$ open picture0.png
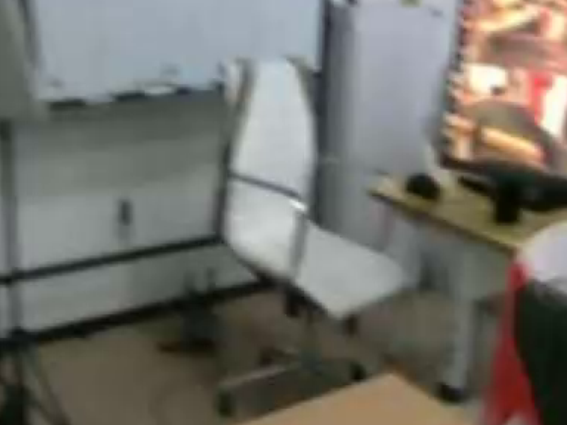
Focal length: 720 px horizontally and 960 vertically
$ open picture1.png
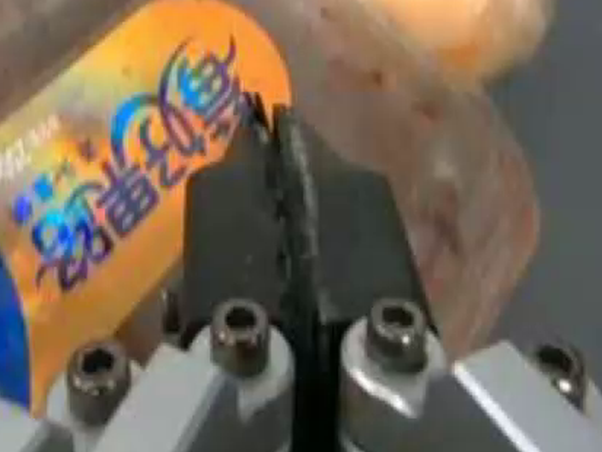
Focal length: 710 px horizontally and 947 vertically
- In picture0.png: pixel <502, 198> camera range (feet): 5.6
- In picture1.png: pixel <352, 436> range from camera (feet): 0.3
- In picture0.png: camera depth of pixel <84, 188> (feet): 10.2
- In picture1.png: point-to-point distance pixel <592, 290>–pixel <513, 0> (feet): 0.2
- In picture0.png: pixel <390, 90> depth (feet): 12.2
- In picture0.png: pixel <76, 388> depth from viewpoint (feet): 9.1
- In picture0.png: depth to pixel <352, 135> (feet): 12.0
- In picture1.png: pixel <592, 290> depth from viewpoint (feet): 0.6
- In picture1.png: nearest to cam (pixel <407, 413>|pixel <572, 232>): pixel <407, 413>
